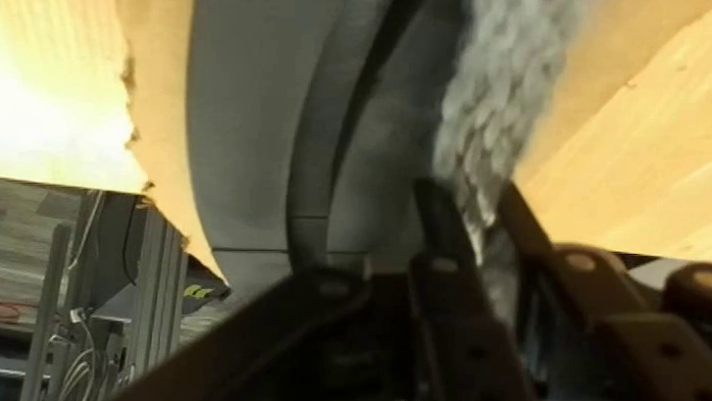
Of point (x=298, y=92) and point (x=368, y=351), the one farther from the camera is point (x=298, y=92).
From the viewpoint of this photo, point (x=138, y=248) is 167.3 centimetres away.
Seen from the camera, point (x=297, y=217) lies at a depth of 21.6 centimetres.
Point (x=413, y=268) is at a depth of 12.7 centimetres.
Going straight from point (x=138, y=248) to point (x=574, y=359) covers 164.7 centimetres.
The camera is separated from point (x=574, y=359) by 11.3 centimetres.
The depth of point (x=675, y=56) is 26.7 centimetres.
